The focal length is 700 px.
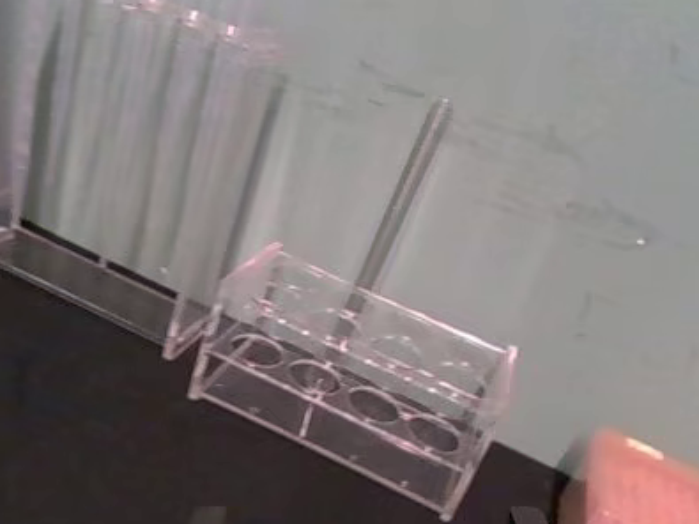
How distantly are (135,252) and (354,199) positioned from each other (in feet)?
0.525

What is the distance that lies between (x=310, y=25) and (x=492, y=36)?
0.100m

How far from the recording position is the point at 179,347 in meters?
0.406

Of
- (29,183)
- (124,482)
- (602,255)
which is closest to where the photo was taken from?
(124,482)

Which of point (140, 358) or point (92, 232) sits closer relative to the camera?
point (140, 358)

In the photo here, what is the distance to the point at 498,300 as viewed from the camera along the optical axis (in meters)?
0.409

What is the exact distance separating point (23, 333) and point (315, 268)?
171 millimetres

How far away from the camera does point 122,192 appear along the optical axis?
0.459 m

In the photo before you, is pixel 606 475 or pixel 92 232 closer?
pixel 606 475

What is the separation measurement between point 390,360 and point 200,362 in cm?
11.6

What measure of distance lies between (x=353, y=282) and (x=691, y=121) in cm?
20.2

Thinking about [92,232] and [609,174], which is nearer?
[609,174]

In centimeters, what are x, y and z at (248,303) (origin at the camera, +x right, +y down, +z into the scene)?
(-6.1, 2.5, 41.8)

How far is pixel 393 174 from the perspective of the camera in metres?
0.406

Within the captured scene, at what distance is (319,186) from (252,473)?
0.174 metres

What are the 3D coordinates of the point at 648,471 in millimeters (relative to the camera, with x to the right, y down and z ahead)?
(157, 111, 362)

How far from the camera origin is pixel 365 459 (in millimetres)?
370

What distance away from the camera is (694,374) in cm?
38.7

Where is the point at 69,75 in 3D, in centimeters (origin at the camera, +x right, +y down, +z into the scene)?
(-17.4, -11.6, 43.7)

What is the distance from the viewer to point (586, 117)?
1.196 ft

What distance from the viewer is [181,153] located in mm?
436

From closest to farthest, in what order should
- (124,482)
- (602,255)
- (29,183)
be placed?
(124,482)
(602,255)
(29,183)

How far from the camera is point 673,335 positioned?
38.4cm
